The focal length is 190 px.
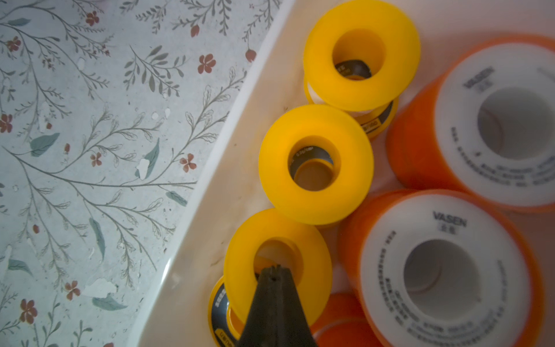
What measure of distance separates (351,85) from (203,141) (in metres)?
0.118

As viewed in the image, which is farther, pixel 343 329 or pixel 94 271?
pixel 94 271

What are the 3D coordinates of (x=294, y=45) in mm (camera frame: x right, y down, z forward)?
(11, -63, 106)

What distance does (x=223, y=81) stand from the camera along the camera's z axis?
0.164m

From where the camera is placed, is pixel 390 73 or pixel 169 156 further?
pixel 169 156

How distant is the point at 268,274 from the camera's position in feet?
0.287

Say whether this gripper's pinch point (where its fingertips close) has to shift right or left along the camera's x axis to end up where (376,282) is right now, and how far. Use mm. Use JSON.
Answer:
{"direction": "right", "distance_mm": 44}

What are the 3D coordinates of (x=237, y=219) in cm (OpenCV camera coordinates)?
(-2.6, 3.3, 13.8)

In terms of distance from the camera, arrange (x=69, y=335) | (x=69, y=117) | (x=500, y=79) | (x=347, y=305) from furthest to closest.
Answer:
(x=69, y=117) > (x=69, y=335) > (x=347, y=305) > (x=500, y=79)

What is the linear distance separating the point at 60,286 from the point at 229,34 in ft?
0.810

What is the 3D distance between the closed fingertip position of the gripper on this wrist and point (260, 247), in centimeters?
1.7

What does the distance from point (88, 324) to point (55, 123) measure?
0.169 metres

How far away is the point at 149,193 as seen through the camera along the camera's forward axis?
0.163 meters

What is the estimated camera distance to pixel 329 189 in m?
0.098

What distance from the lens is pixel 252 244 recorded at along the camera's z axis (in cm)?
10.3

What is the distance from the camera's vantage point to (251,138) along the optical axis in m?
0.105

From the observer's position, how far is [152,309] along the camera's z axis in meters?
0.085

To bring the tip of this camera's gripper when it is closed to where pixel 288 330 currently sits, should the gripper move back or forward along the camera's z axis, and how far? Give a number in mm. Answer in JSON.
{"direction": "back", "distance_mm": 35}

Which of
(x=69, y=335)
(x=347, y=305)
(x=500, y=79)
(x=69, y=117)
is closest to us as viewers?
(x=500, y=79)

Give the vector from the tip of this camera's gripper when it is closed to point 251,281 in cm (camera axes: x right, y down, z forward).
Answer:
(-1.2, 0.2, 0.3)

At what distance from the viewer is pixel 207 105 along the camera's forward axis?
0.536ft

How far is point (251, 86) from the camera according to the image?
87mm

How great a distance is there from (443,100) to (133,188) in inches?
8.55

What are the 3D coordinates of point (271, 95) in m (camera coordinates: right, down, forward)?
(-0.002, -0.038, 0.107)

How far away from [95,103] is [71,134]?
0.114 ft

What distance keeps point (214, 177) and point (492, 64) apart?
135mm

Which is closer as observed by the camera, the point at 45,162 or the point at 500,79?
the point at 500,79
